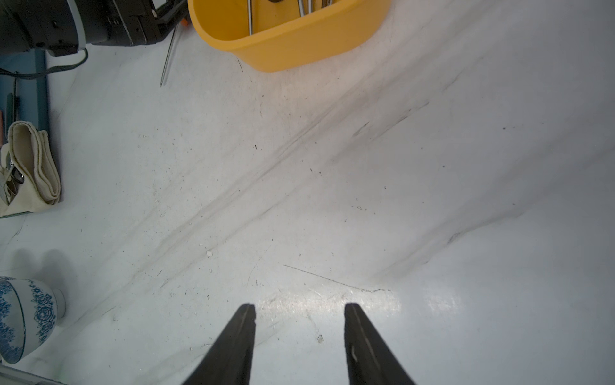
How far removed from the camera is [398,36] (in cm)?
17.5

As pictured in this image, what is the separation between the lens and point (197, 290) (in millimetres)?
257

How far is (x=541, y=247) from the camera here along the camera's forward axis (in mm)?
144

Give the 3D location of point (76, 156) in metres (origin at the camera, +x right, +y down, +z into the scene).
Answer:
(-0.372, -0.057, 0.358)

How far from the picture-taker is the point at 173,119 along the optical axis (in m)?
0.27

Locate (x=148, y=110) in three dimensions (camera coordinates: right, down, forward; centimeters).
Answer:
(-20.4, -10.4, 29.0)

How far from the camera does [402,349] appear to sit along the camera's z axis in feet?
0.57

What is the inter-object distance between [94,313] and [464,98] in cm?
53.9

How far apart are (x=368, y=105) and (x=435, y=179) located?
0.255ft

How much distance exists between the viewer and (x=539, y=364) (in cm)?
14.4

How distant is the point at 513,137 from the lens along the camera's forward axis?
0.488 feet

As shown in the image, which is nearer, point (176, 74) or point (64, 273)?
point (176, 74)

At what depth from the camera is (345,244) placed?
192mm

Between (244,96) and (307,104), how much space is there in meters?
0.07

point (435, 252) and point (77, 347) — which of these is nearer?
point (435, 252)

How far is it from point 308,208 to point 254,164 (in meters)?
0.07

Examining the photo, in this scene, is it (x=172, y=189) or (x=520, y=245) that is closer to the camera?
(x=520, y=245)
